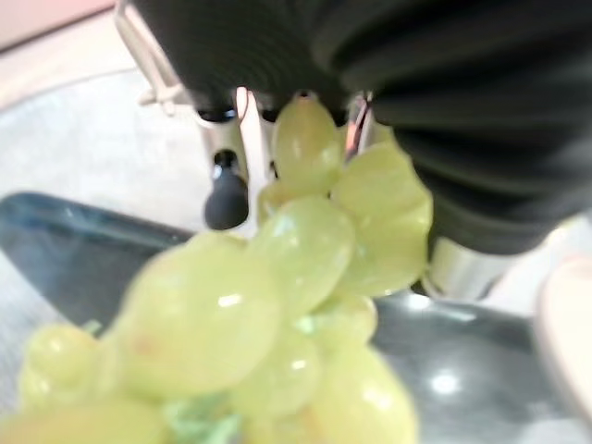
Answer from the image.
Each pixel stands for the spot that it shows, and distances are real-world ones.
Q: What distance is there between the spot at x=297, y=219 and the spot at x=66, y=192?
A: The spot at x=297, y=219 and the spot at x=66, y=192 sit about 0.28 m from each other.
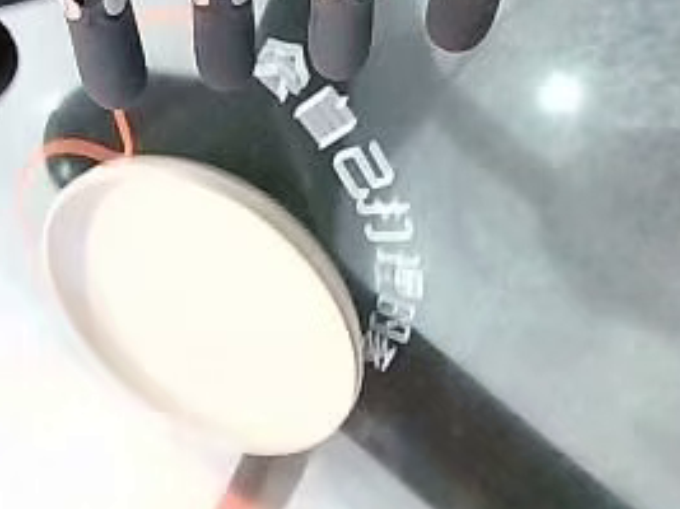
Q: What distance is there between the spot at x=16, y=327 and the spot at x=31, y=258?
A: The spot at x=16, y=327 and the spot at x=31, y=258 sit about 0.08 m from each other.
